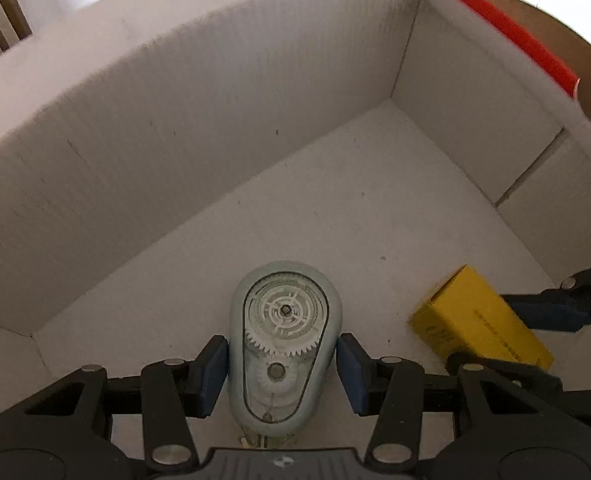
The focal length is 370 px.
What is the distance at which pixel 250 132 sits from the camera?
0.184 m

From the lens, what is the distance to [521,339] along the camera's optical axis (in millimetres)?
140

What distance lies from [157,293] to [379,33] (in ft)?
0.597

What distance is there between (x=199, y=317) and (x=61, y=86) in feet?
0.765

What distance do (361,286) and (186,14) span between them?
0.913 ft

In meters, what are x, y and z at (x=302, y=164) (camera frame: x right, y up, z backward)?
(0.004, 0.044, -0.218)

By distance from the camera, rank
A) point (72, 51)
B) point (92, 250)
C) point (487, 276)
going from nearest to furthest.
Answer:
1. point (92, 250)
2. point (487, 276)
3. point (72, 51)

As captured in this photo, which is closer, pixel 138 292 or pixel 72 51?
pixel 138 292

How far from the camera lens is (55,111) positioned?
4.06 inches

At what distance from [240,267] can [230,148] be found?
0.061 m

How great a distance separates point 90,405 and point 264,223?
14.2cm

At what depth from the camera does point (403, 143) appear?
22.6 cm

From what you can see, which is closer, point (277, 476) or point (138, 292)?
point (277, 476)

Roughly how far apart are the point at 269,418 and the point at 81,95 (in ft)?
0.452

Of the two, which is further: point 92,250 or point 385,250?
point 385,250

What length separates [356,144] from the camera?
0.735 ft

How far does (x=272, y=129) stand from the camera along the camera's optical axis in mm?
193

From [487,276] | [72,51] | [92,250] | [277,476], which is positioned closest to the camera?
[277,476]

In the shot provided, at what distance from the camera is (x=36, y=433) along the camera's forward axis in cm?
5.5

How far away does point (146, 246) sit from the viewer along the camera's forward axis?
19.4 centimetres

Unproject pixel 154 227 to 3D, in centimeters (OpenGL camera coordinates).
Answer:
(-7.4, 0.7, -18.9)

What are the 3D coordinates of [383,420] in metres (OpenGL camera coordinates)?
(0.019, -0.037, -0.071)

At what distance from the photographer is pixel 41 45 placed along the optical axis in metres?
0.274
